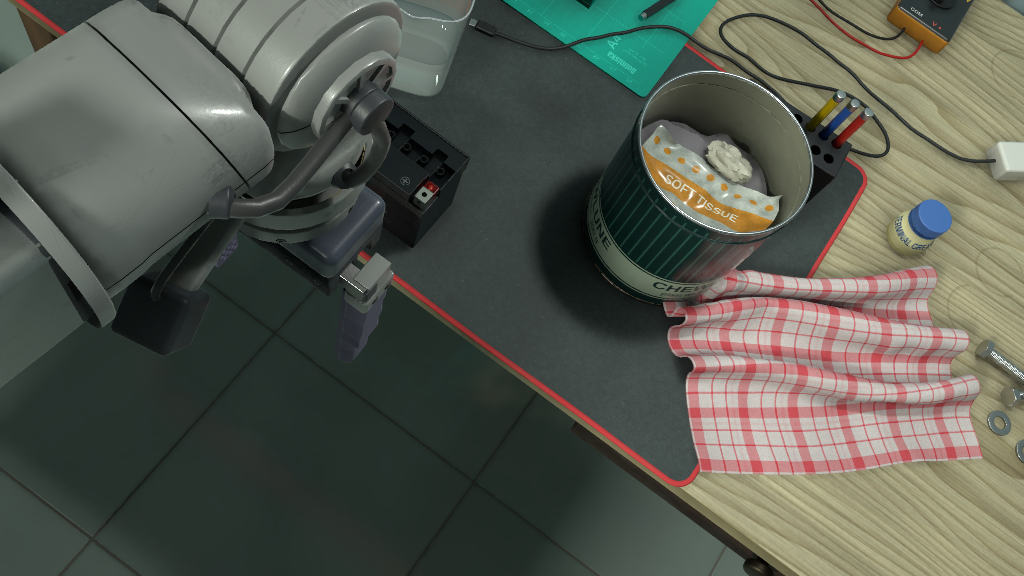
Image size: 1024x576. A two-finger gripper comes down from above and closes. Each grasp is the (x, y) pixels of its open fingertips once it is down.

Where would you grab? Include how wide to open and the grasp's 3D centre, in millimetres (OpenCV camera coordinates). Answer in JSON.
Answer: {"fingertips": [[893, 205], [934, 256]], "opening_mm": 63, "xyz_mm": [393, -56, 925]}

